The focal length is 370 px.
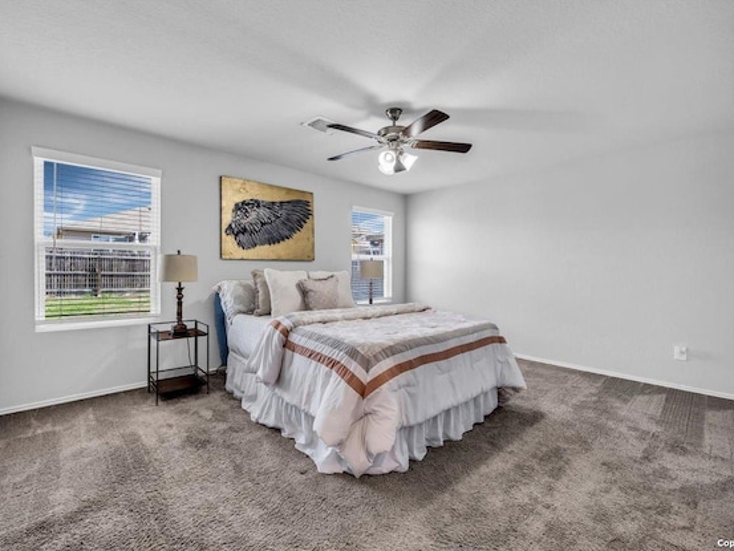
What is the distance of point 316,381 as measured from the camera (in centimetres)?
238

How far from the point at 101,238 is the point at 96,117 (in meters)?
1.02

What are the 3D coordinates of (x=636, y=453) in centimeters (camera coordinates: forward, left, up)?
(237, -171, -113)

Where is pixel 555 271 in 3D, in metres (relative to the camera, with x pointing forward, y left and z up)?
(4.53, -2.28, 0.05)

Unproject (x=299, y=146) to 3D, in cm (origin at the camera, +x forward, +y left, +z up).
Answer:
(387, 70, 132)

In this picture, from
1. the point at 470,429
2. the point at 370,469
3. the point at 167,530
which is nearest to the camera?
the point at 167,530

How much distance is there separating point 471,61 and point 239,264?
310cm

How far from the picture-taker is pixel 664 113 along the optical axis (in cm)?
304

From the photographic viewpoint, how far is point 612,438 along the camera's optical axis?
2574mm

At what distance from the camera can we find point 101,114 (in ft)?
10.2

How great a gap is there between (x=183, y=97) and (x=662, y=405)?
4636mm

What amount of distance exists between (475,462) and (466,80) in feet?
8.03

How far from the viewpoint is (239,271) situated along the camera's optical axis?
13.9 feet

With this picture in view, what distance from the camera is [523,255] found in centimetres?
481

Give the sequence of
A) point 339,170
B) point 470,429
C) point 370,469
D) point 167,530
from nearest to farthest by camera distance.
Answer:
point 167,530
point 370,469
point 470,429
point 339,170

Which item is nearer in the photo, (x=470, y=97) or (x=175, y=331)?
(x=470, y=97)

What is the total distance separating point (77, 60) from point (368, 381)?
265cm

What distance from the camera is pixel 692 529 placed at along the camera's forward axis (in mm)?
1675

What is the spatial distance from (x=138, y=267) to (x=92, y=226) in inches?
20.4

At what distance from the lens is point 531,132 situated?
345 cm

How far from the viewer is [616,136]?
3544 mm

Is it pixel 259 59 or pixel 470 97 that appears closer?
pixel 259 59
